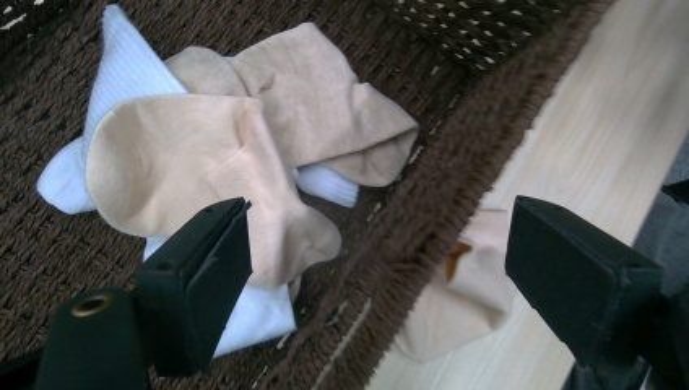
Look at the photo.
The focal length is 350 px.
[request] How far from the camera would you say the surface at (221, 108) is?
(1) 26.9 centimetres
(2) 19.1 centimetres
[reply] (2) 19.1 centimetres
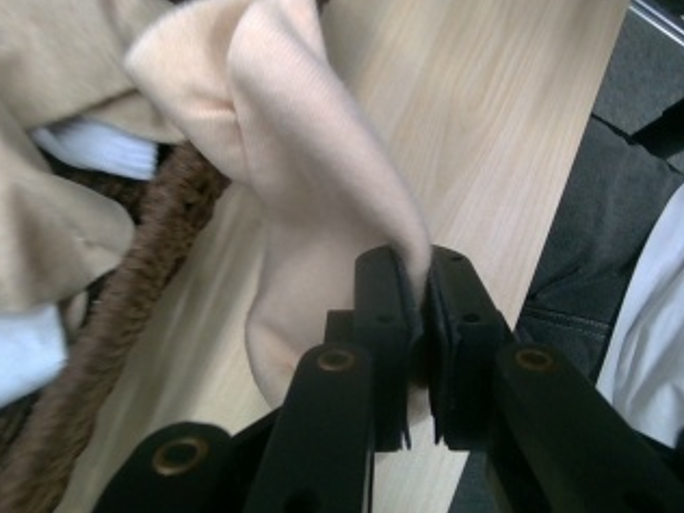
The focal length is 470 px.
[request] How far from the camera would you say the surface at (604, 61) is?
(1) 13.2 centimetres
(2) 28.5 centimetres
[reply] (2) 28.5 centimetres
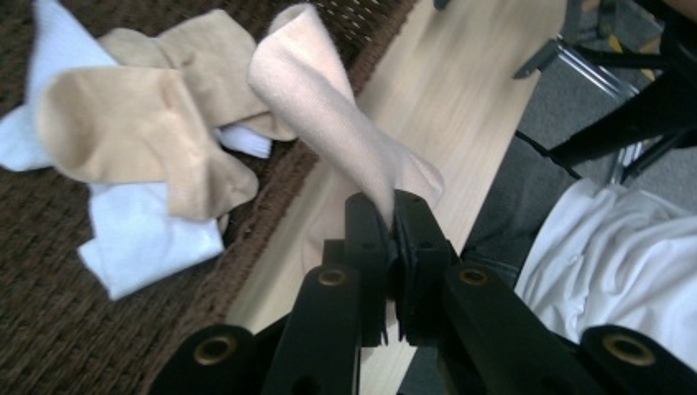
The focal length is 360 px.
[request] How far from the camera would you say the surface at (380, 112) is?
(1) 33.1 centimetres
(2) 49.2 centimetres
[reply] (1) 33.1 centimetres
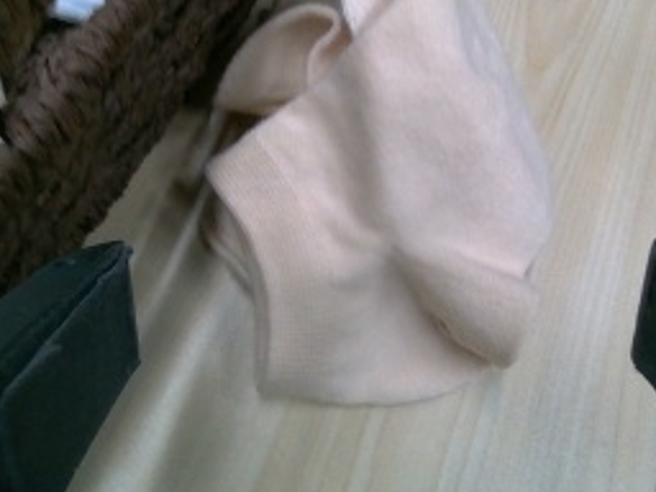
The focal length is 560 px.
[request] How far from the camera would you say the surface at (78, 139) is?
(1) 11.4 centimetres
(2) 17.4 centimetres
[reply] (1) 11.4 centimetres
